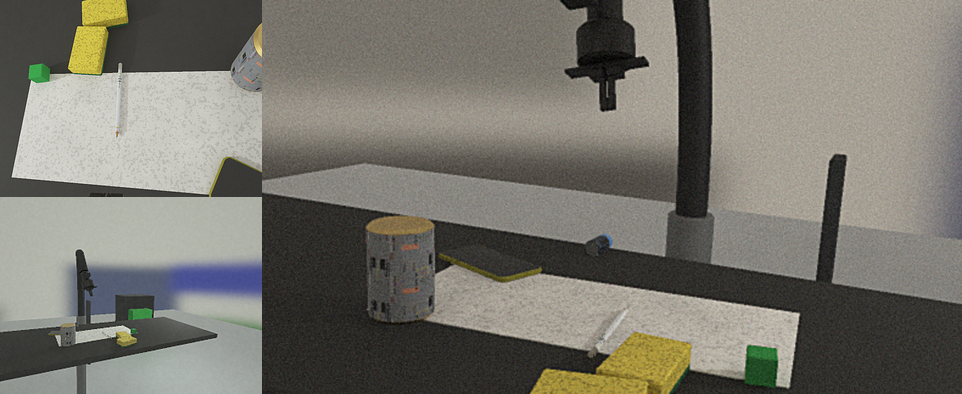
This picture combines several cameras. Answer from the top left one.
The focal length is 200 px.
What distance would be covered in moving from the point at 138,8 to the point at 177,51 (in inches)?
5.35

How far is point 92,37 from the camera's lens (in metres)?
0.406

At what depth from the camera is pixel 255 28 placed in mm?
382

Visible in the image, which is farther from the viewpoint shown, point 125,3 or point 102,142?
point 125,3

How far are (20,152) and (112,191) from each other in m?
0.198

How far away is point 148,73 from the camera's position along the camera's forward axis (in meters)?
0.394

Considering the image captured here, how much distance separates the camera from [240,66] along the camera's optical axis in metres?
0.316

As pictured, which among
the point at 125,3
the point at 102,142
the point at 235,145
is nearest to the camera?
the point at 235,145

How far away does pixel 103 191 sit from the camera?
1.144 ft

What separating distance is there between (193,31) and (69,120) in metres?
0.304

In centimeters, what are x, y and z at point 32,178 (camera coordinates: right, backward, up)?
(-18.5, -37.6, -15.0)

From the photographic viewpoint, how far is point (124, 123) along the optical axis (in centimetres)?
37.4

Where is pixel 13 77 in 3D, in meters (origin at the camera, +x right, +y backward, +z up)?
(-0.261, -0.448, 0.047)

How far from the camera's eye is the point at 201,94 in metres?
0.364

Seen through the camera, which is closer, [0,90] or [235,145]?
[235,145]

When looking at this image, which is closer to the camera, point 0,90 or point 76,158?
point 76,158

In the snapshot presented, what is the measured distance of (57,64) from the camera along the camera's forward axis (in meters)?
0.437

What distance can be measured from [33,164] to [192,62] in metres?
0.360

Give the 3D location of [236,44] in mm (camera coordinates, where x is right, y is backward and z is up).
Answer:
(199, -380, 102)

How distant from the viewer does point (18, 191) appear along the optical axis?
375 mm

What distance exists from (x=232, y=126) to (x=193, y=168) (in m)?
0.096

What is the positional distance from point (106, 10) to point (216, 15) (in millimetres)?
223

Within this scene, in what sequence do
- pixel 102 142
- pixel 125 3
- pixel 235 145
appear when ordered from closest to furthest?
pixel 235 145 → pixel 102 142 → pixel 125 3
